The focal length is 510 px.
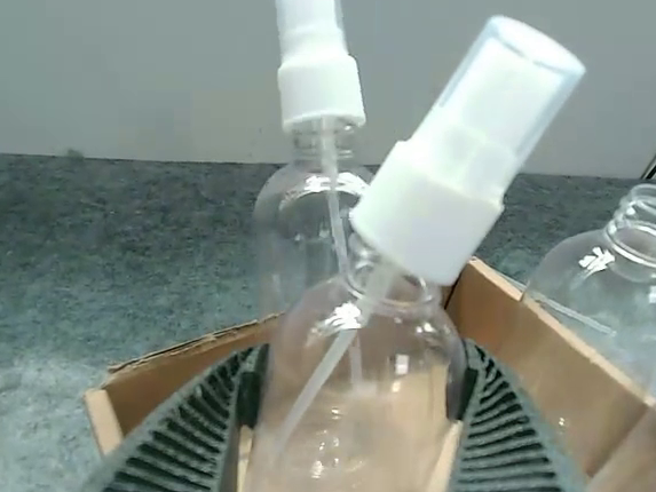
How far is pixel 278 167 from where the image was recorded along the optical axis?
13.63 inches

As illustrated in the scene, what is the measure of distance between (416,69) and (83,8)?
0.19 metres

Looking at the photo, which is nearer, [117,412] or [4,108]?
[117,412]

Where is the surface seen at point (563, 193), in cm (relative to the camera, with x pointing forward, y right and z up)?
(36.9, 16.9, 3.7)

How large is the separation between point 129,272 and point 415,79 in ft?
0.69

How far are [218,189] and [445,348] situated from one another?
230 millimetres

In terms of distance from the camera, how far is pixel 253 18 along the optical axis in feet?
0.97

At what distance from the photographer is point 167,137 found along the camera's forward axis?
1.074ft

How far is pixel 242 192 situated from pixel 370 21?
12.6 cm

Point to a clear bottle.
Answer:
(355, 415)

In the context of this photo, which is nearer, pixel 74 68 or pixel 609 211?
pixel 74 68

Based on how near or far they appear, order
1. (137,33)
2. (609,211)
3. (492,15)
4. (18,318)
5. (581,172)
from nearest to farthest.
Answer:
(18,318), (137,33), (492,15), (609,211), (581,172)

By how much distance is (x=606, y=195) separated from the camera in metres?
0.38

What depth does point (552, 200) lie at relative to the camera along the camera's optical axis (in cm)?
35.9

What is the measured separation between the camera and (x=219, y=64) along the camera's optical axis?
0.31 m

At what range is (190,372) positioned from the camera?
16.4cm

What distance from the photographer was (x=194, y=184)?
31.3cm

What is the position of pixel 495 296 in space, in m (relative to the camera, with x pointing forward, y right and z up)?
(0.204, 0.066, -0.020)

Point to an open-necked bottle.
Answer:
(630, 268)
